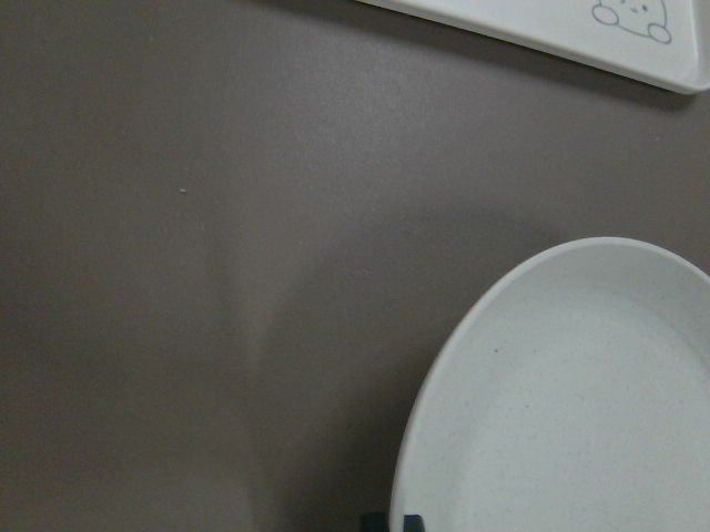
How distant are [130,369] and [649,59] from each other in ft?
1.03

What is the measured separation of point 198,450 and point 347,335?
0.225ft

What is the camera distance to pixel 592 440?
0.659 feet

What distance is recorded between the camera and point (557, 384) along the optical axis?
19.8 centimetres

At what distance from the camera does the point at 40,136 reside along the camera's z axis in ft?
0.59

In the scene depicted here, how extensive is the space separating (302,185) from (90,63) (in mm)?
90

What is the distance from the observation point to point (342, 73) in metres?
0.23

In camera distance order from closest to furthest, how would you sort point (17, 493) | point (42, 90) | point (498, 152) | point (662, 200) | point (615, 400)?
point (17, 493) < point (42, 90) < point (615, 400) < point (498, 152) < point (662, 200)

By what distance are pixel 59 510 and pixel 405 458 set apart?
0.364ft

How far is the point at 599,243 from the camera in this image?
0.19 m

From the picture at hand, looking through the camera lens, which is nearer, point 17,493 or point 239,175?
point 17,493

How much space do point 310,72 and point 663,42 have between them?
8.75 inches

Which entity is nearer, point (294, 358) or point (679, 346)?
point (294, 358)

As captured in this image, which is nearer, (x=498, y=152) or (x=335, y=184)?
(x=335, y=184)

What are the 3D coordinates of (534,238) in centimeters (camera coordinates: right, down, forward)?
(8.5, -1.4, 24.6)

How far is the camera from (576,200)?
260mm

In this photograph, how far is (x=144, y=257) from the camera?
7.30 inches

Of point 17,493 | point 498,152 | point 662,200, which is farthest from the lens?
point 662,200

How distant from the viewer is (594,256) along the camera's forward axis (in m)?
0.19

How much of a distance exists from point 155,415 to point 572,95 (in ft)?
0.82

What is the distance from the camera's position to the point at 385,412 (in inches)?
8.06

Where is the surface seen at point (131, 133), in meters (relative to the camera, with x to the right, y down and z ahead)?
(-0.083, -0.050, 0.192)

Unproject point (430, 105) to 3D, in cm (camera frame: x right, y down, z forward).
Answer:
(3.5, -7.6, 24.0)
